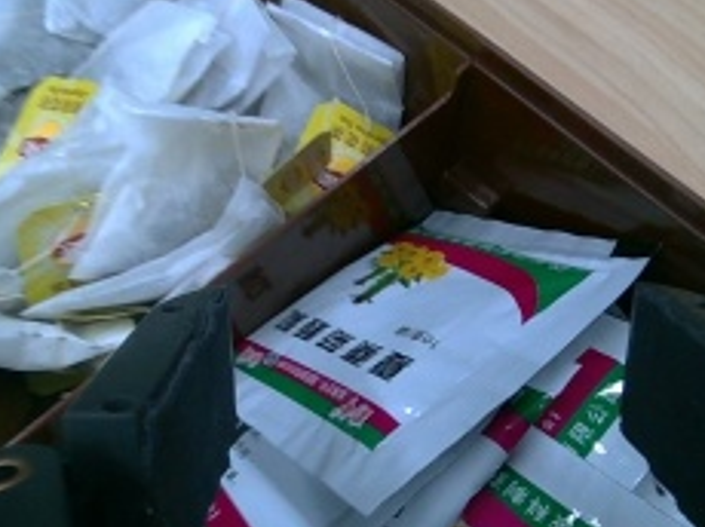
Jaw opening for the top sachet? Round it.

approximately 3 in

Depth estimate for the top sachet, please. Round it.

approximately 5 in

